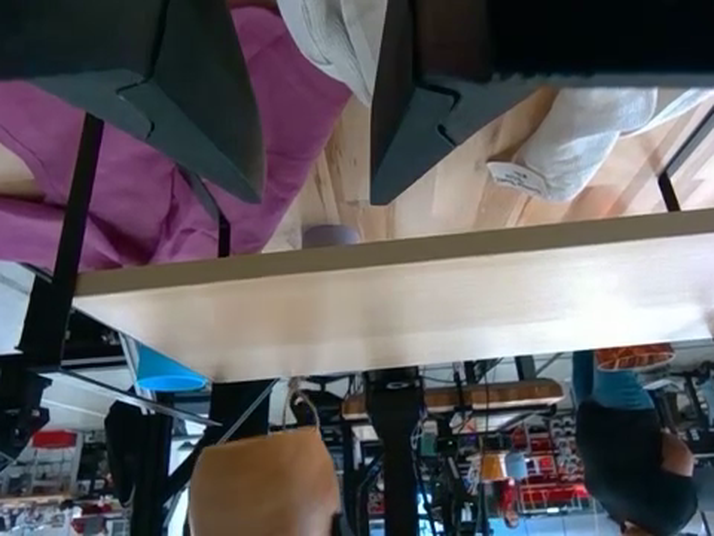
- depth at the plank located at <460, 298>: 25 cm.
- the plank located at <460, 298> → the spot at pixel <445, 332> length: 6 cm.
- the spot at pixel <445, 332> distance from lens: 30 cm.
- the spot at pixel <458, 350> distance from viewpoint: 35 cm.
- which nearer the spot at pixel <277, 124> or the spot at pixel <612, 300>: The spot at pixel <612, 300>.
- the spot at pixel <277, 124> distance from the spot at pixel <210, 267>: 15 cm.
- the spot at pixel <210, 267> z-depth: 21 cm.
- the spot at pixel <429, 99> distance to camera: 6 cm.
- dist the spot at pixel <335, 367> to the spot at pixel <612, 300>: 20 cm.
